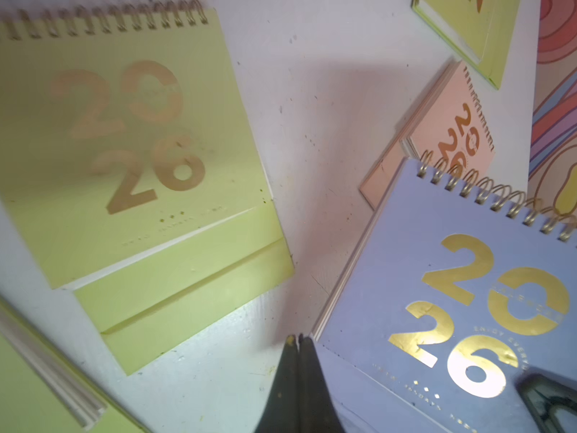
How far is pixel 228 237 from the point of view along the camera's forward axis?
8.02 inches

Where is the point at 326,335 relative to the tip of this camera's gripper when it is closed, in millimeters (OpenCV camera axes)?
(24, 30, 76)

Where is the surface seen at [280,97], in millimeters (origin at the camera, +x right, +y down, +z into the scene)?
(-6, -98, 211)

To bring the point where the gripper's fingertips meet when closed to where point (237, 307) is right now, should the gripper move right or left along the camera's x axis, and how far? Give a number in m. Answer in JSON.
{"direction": "left", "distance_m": 0.048}

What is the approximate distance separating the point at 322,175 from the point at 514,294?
0.536ft

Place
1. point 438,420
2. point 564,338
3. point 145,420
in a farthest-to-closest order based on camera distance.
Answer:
point 145,420, point 438,420, point 564,338

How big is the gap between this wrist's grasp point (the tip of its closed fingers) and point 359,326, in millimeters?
88

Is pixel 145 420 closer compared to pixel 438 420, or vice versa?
pixel 438 420

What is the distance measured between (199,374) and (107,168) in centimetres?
17.2

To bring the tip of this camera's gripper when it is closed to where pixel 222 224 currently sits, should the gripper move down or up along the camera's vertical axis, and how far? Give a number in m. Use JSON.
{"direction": "up", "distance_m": 0.043}

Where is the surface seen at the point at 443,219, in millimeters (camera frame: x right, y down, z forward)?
(97, 1, 148)

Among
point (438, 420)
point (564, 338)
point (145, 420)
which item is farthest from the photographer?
point (145, 420)

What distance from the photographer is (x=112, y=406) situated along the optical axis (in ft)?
0.601

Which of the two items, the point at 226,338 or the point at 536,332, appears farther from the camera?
the point at 226,338

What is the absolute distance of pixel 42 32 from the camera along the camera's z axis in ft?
0.442

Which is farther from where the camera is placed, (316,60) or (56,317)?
(316,60)

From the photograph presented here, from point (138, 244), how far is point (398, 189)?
17.9 centimetres

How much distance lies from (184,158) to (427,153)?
26.7cm

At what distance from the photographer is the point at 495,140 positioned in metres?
0.379

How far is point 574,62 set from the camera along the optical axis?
40.1 centimetres

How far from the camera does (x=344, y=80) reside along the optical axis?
23.8cm

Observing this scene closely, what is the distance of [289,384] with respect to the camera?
70mm

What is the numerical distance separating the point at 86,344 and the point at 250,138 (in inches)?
7.12

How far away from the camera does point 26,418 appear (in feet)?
0.492

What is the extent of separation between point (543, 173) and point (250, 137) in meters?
0.603

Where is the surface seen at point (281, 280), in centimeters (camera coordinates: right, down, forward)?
(-0.6, 5.7, 23.2)

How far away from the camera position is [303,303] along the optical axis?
25.1 cm
